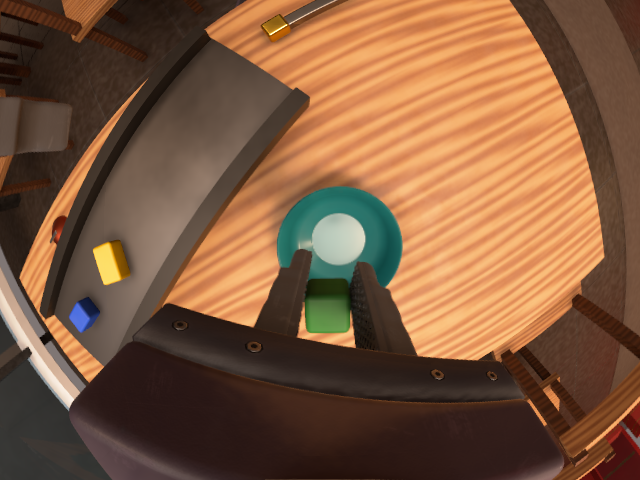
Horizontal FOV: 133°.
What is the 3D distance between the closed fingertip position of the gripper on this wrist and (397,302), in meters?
0.24

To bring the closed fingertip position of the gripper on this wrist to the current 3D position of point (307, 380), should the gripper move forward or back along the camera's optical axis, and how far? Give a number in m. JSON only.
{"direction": "back", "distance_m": 0.127}

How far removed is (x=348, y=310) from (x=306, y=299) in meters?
0.03

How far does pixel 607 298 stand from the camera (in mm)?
1215

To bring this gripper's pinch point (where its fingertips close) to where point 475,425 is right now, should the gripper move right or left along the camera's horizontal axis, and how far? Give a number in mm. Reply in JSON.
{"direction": "right", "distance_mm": 29}

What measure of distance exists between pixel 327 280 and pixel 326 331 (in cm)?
3.4

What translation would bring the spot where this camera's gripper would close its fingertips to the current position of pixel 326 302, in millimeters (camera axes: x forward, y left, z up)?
(-26, 4, -15)

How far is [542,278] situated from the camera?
37.0cm

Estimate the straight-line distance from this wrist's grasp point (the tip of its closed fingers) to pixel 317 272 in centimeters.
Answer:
18.0

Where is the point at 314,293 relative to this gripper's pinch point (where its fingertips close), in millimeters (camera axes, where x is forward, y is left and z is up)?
(-23, 11, -10)

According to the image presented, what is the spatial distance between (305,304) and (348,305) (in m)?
0.03

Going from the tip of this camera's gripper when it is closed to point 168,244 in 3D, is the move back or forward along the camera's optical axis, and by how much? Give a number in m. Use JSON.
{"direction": "forward", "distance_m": 0.089}

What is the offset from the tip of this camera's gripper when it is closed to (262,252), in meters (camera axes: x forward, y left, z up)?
(0.191, 0.087, 0.004)

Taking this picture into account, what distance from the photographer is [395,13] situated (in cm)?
27.9

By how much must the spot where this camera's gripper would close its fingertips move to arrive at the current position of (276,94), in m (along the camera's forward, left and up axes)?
(0.078, 0.054, 0.176)

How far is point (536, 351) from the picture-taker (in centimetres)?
132.6

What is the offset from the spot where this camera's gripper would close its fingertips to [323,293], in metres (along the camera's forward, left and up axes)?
(-0.023, 0.005, -0.010)

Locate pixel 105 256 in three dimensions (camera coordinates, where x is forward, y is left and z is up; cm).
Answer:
(24.4, 24.1, -1.9)

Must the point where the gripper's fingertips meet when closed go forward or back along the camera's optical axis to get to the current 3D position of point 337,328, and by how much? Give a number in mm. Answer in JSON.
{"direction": "back", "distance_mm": 22}

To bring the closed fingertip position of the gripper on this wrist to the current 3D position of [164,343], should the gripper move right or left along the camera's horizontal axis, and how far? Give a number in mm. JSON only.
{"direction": "left", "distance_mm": 45}
